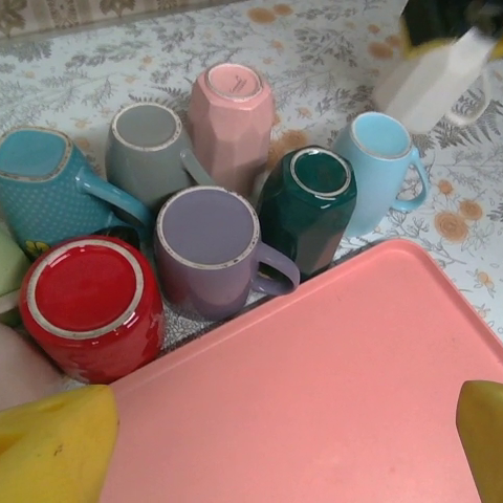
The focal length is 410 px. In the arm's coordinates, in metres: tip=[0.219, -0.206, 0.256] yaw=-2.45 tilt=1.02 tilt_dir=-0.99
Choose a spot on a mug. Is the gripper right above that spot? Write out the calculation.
Mug: at (431, 92)
Going straight down, the gripper lands at: (224, 473)
Offset right in the picture ≈ 0.177 m
Offset up in the picture ≈ 0.328 m
Picture right, in the arm's axes = (cos(yaw), sin(yaw)) = (cos(-2.45), sin(-2.45)) = (-0.770, -0.638)
Picture up, in the arm's axes = (-sin(yaw), cos(yaw)) = (0.638, -0.770)
Move = offset right · picture right + offset up · picture up = 0.177 · (-0.770, -0.638) + 0.328 · (0.638, -0.770) = (0.073, -0.365) m
Target = tip + move = (0.219, -0.206) + (0.073, -0.365) = (0.292, -0.571) m
Distance to move = √(0.073² + (-0.365)²) = 0.372 m
Lined up (within 0.02 m)? 0.372 ≥ 0.02, so no
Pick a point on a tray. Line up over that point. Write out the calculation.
Tray: at (359, 367)
Going straight down, the gripper lands at: (224, 473)
Offset right in the picture ≈ 0.110 m
Offset up in the picture ≈ 0.081 m
Picture right, in the arm's axes = (cos(yaw), sin(yaw)) = (cos(-2.45), sin(-2.45)) = (-0.770, -0.638)
Picture up, in the arm's axes = (-sin(yaw), cos(yaw)) = (0.638, -0.770)
Move = offset right · picture right + offset up · picture up = 0.110 · (-0.770, -0.638) + 0.081 · (0.638, -0.770) = (-0.033, -0.133) m
Target = tip + move = (0.219, -0.206) + (-0.033, -0.133) = (0.186, -0.339) m
Distance to move = √((-0.033)² + (-0.133)²) = 0.137 m
Lined up before the move (within 0.02 m)? 0.137 ≥ 0.02, so no
